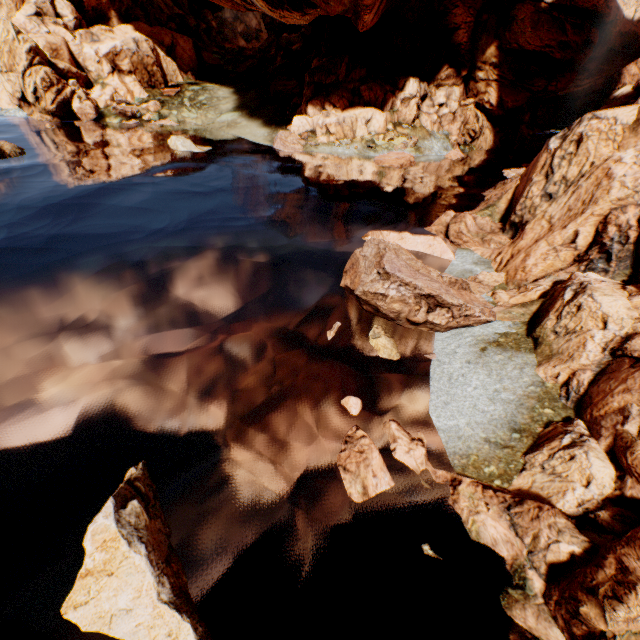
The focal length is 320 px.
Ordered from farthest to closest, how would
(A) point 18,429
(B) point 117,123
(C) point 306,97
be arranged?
1. (B) point 117,123
2. (C) point 306,97
3. (A) point 18,429

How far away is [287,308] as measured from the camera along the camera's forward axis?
1222 cm

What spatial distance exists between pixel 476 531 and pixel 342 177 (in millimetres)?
25892

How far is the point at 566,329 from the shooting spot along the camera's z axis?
938cm

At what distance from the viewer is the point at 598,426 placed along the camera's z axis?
24.0ft

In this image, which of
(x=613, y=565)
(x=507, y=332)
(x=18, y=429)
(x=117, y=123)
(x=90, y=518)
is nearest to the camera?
(x=613, y=565)

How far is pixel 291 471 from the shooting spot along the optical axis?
24.3ft

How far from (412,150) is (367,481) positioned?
3762cm

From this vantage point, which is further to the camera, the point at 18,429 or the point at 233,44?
the point at 233,44

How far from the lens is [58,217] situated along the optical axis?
55.9 feet

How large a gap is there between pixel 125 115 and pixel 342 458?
158 feet

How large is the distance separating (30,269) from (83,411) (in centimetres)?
872

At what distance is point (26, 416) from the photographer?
8.05m

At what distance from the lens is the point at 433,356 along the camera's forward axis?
10703 millimetres

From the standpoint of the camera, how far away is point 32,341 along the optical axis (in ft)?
32.9

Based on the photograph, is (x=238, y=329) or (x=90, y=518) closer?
(x=90, y=518)

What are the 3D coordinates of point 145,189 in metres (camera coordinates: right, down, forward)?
(-11.58, -8.66, 21.23)

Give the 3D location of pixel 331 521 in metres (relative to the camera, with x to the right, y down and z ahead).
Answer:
(0.24, 4.20, 6.68)

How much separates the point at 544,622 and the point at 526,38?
4880 cm

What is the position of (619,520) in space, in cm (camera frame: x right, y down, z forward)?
(544, 364, 581)

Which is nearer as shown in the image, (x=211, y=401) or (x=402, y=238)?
(x=211, y=401)

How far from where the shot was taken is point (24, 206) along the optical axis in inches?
698

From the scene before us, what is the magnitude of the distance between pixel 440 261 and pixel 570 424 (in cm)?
1009
